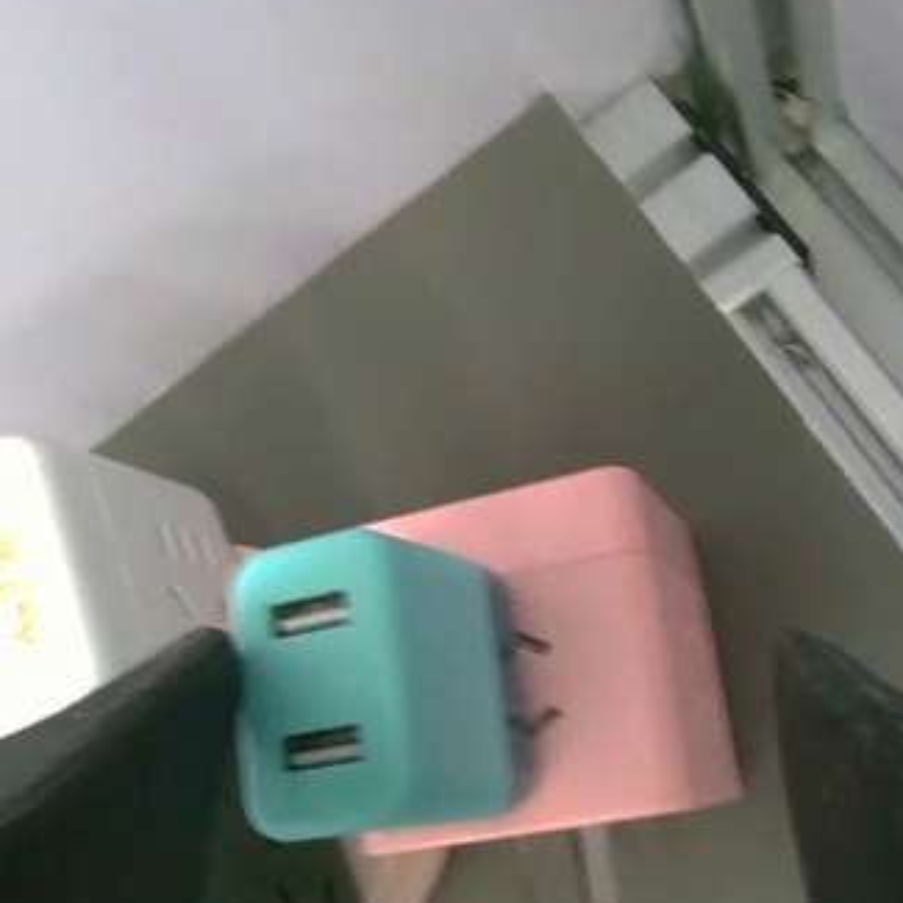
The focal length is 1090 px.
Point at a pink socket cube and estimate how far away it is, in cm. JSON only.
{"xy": [623, 698], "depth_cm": 17.7}
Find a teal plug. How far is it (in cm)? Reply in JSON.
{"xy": [376, 648], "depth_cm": 14.3}
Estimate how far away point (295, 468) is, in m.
0.275
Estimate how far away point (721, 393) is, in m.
0.243
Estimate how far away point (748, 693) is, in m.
0.228
